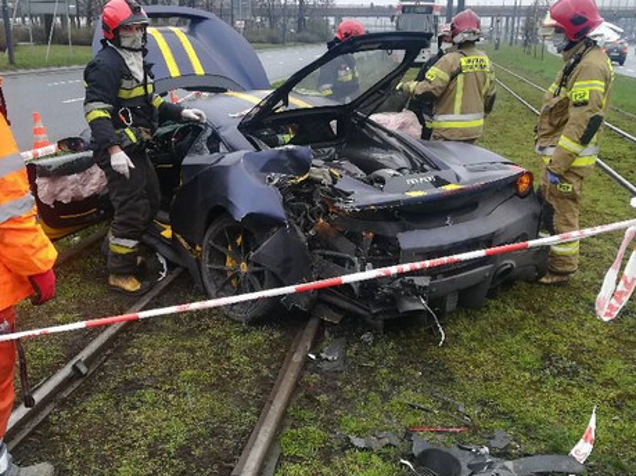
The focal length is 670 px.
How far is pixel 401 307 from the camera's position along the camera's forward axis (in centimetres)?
380

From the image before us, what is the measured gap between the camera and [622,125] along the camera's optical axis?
13.4 meters

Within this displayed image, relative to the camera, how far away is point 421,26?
30.9m

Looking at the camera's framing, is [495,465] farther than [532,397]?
No

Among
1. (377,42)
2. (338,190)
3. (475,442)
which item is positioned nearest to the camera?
(475,442)

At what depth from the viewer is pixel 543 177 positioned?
5080 millimetres

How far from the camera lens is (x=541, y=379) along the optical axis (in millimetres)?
3822

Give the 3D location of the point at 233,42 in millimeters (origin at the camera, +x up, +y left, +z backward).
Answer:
(1996, 860, -6756)

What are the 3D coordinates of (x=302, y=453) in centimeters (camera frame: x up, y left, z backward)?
(-102, 7, -314)

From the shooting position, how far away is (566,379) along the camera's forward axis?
383 centimetres

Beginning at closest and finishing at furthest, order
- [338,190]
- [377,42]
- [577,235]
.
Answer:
[577,235]
[338,190]
[377,42]

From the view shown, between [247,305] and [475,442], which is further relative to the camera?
[247,305]

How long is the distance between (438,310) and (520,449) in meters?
1.18

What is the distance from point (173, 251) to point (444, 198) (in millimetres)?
2271

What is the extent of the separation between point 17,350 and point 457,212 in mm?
2591

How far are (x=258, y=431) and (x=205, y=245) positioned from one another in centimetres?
175

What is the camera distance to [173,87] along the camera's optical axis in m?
5.84

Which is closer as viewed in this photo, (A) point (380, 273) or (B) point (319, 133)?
(A) point (380, 273)

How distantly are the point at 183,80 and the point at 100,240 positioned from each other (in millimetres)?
1613

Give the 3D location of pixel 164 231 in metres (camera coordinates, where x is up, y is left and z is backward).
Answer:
(0.05, 1.22, -5.27)

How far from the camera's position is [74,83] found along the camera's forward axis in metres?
18.9

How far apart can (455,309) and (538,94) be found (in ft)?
52.3

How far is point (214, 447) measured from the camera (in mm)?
3187
